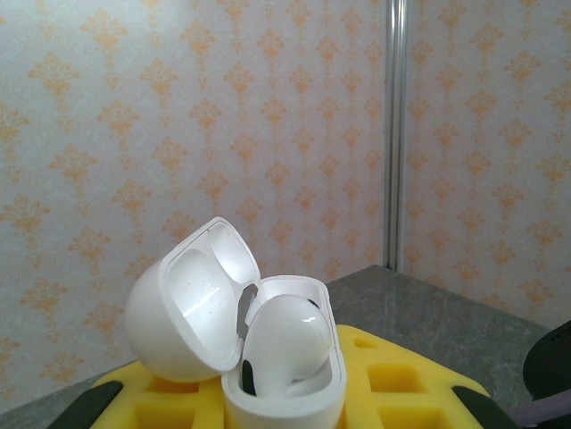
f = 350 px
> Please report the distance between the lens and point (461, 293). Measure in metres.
about 0.827m
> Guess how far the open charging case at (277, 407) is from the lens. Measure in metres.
about 0.054m
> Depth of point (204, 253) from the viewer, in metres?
about 0.078m
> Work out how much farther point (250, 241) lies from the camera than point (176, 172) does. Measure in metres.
about 0.112m
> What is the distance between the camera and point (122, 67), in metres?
about 0.523m
